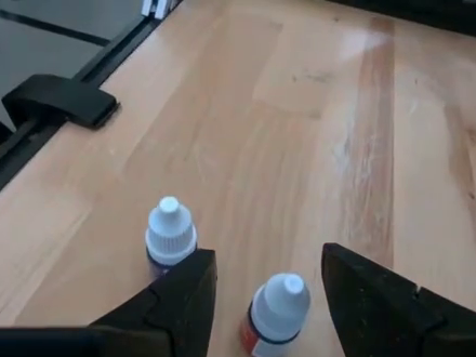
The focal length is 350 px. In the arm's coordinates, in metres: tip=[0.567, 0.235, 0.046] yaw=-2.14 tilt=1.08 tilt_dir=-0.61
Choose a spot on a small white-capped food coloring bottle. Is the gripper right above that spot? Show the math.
Small white-capped food coloring bottle: at (274, 314)
Where the gripper would land: (254, 311)
Offset right in the picture ≈ 0.001 m
Offset up in the picture ≈ -0.016 m
Picture right, in the arm's axes = (cos(yaw), sin(yaw)) = (cos(-2.14), sin(-2.14)) = (-0.539, -0.842)
Picture up, in the arm's axes = (-sin(yaw), cos(yaw)) = (0.842, -0.539)
Move = offset right * picture right + offset up * picture up = 0.001 * (-0.539, -0.842) + (-0.016) * (0.842, -0.539) = (-0.014, 0.008) m
Goal = tip + move = (0.567, 0.235) + (-0.014, 0.008) = (0.553, 0.243) m
Length of the move = sqrt((-0.014)^2 + 0.008^2) = 0.016 m
Lined up (within 0.02 m)? 0.016 < 0.02, so yes
